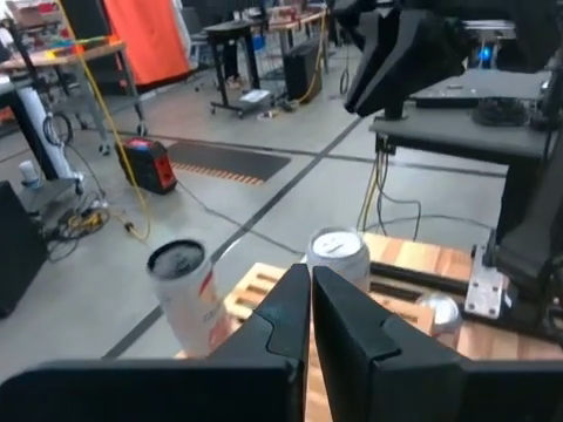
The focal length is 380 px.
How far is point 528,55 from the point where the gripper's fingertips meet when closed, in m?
0.213

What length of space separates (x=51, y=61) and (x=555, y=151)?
13.142ft

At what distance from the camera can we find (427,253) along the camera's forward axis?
2.558 ft

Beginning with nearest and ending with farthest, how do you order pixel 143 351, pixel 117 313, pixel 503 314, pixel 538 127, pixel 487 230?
pixel 503 314 < pixel 538 127 < pixel 143 351 < pixel 117 313 < pixel 487 230

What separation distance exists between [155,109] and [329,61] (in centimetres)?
265.6

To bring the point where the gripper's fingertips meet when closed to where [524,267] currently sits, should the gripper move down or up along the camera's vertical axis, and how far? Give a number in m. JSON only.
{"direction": "down", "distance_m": 0.060}

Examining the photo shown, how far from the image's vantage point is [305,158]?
3.261 meters

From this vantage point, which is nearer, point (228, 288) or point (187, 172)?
point (228, 288)

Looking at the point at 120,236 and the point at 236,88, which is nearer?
the point at 120,236

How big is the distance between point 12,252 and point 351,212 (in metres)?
2.054

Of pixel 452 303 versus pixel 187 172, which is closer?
pixel 452 303

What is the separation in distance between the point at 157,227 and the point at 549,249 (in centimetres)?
246.5

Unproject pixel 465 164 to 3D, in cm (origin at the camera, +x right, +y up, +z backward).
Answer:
(136.2, 34.4, -283.6)

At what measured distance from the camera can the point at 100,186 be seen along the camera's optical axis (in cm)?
332.2

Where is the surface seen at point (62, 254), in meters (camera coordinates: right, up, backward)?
(-1.468, -0.295, -2.507)

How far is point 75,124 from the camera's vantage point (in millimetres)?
4805

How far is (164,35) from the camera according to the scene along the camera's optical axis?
5.281 meters

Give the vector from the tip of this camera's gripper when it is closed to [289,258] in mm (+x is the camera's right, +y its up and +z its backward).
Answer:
(34, -252, -2068)

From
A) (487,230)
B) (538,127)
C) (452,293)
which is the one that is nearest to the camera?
(452,293)

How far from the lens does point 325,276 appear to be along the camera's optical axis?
9.6cm

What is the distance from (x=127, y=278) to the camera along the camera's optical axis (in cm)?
220.3

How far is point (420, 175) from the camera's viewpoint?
2.796 m

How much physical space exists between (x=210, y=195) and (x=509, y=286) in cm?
253.5

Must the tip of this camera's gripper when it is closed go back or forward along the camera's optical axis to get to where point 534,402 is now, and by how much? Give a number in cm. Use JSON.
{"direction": "back", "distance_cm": 7.4}

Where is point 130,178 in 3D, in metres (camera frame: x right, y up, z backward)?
(-1.291, 0.276, -3.228)

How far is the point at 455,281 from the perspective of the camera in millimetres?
683

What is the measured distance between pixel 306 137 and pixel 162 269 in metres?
3.416
